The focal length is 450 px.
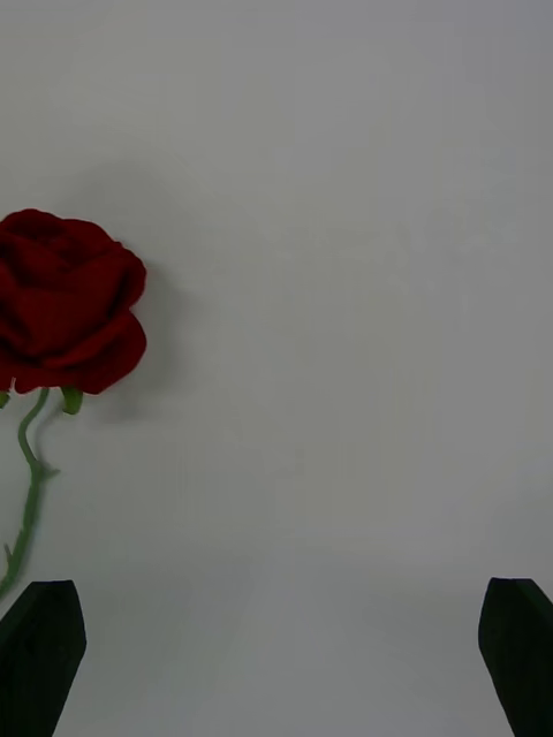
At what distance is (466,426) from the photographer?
0.235m

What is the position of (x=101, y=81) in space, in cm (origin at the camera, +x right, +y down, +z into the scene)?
(-8.8, -15.1, 23.4)

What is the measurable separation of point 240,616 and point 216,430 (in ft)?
0.372

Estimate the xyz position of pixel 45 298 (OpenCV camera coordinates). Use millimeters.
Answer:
(-93, -30, 187)

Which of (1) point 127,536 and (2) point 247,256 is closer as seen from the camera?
(2) point 247,256

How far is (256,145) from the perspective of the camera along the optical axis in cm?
22.9

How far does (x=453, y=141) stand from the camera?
21.8 cm

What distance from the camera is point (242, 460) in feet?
0.825

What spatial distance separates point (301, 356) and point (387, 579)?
0.134 m

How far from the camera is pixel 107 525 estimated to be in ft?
0.876

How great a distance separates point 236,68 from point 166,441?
19.9cm

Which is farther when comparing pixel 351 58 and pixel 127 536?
pixel 127 536

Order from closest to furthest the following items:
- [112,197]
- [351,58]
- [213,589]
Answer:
[351,58]
[112,197]
[213,589]

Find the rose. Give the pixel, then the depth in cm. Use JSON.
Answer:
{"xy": [69, 299], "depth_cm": 19.1}

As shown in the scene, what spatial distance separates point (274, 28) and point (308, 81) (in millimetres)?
30

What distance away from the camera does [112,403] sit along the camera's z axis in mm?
256

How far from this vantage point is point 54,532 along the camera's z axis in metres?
0.272

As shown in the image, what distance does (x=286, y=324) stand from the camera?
0.239 meters
